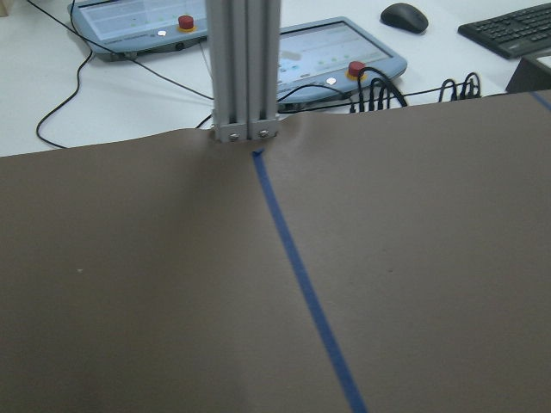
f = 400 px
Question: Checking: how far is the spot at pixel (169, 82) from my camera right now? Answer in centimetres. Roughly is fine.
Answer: about 68 cm

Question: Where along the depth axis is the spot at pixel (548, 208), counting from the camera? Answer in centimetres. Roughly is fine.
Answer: about 39 cm

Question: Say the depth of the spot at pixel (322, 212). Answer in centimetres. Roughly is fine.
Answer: about 37 cm

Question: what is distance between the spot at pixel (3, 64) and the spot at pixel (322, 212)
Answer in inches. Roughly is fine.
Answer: about 26 in

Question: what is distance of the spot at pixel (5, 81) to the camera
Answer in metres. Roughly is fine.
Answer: about 0.65 m

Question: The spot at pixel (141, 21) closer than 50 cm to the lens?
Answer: no

